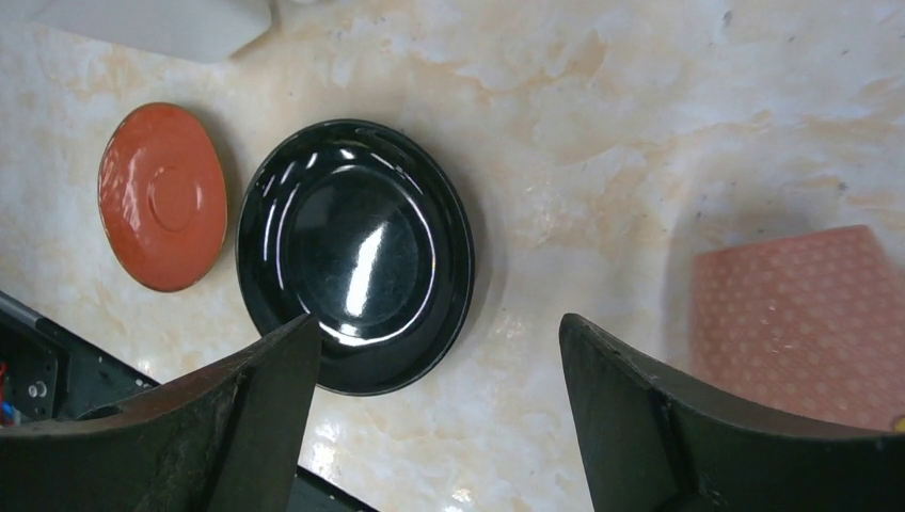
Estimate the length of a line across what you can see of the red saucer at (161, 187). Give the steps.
Physical size ≈ 12.1 cm
Edge pixels: (162, 102), (162, 290)
Apparent size = 290 - 102 = 188 px
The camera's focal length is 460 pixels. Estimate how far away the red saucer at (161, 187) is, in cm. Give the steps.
Distance = focal length · physical size / apparent size = 460 · 12.1 / 188 = 29.6 cm
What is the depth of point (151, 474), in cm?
6.3
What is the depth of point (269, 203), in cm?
26.7
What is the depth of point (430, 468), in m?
0.27
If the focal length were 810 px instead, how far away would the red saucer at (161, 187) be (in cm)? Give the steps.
Distance = focal length · physical size / apparent size = 810 · 12.1 / 188 = 52.1 cm
